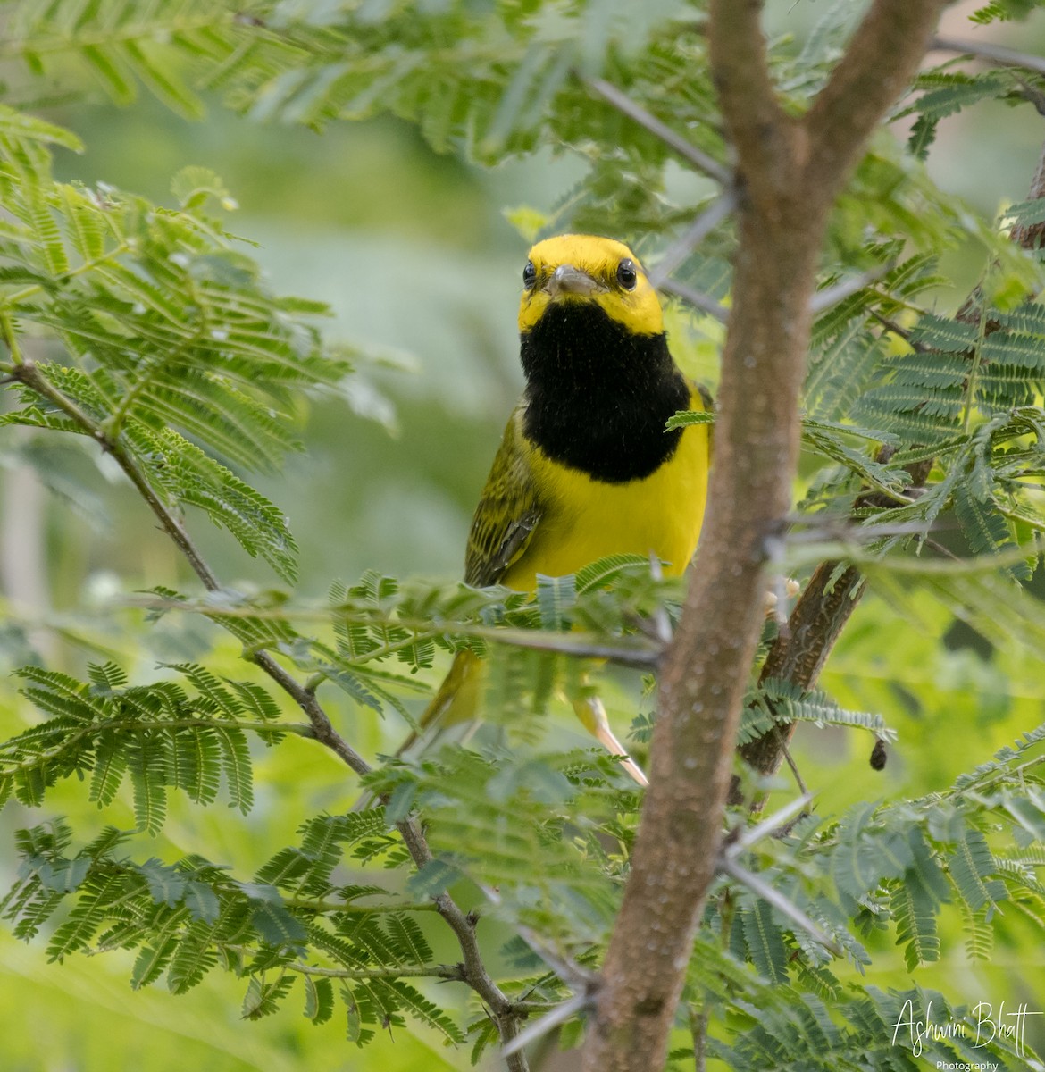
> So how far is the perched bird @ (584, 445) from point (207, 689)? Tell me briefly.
Around 11.0 centimeters.
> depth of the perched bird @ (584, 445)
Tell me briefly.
Roughly 30.7 centimeters.
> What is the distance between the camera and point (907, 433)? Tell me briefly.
Roughly 23.1 centimeters.
